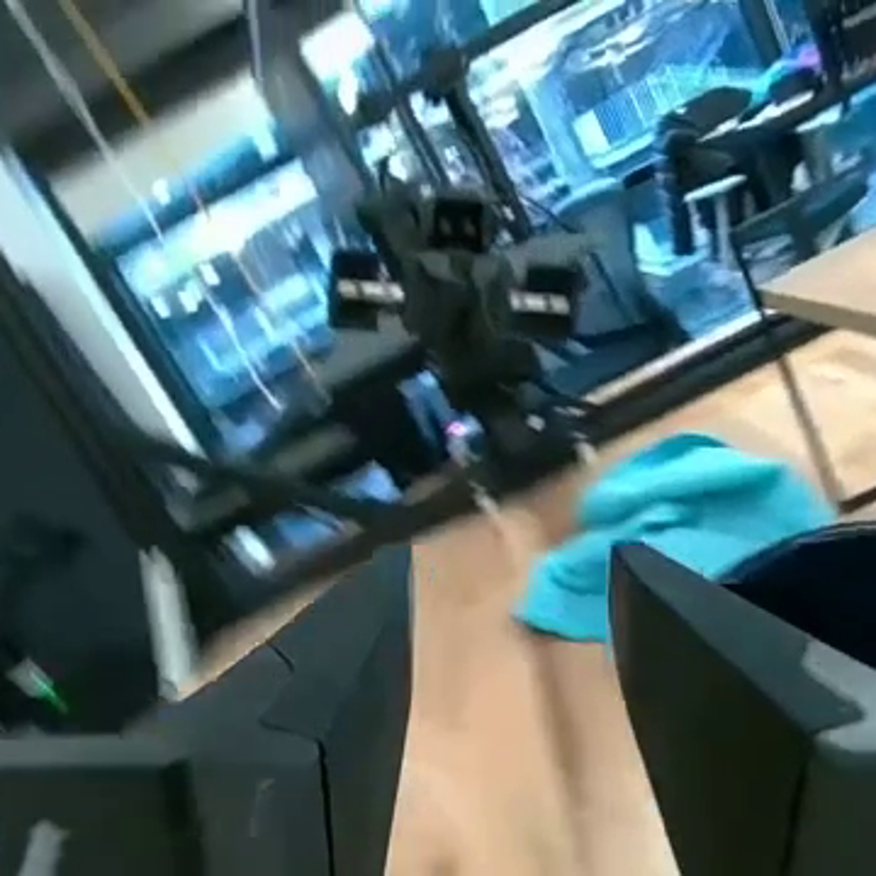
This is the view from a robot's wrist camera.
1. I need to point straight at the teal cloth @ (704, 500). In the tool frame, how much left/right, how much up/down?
15.8 centimeters to the right, then 16.3 centimeters down
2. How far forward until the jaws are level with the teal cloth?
37.4 centimeters
